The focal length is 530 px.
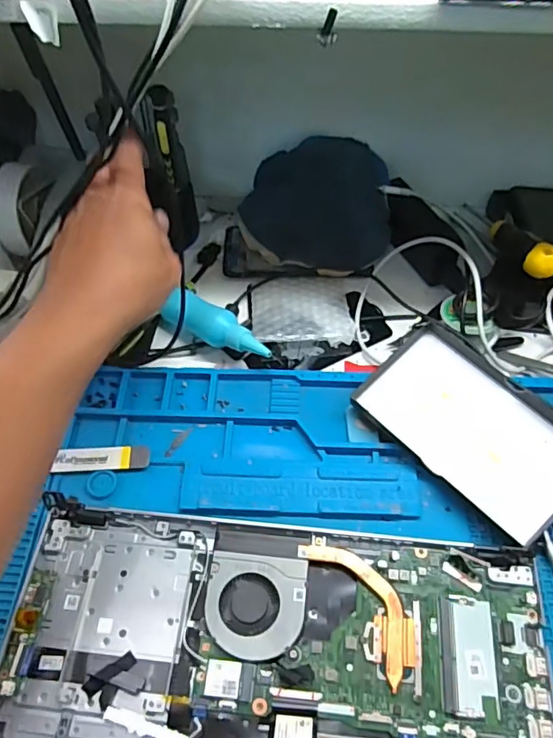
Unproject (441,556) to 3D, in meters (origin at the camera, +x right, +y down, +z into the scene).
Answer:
(0.120, 0.136, 0.377)

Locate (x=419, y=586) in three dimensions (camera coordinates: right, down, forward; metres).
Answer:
(0.101, 0.154, 0.366)

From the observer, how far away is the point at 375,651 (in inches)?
13.41

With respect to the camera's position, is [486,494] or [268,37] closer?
[486,494]

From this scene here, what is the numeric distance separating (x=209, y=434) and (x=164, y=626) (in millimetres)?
158

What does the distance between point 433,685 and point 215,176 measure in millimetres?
524

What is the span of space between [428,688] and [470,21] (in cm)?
39.8

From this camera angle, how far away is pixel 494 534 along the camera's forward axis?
39.9cm

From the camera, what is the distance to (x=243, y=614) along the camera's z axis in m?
0.356

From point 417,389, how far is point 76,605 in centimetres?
31.2

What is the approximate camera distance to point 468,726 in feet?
1.034

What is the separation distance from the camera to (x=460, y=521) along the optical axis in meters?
0.408

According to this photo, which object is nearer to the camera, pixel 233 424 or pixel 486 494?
pixel 486 494

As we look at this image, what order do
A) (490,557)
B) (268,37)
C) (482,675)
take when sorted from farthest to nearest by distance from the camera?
(268,37)
(490,557)
(482,675)

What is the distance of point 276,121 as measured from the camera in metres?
0.600

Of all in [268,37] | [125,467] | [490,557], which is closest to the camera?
[490,557]

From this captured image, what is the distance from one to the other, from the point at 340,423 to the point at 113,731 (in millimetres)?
278

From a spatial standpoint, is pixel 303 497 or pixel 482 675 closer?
pixel 482 675

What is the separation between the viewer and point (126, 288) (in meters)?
0.351

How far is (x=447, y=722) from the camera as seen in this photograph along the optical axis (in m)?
0.318

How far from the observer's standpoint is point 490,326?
0.475m

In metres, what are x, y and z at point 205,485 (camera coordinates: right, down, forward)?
(-0.057, 0.094, 0.423)

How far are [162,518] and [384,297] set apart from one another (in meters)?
0.305
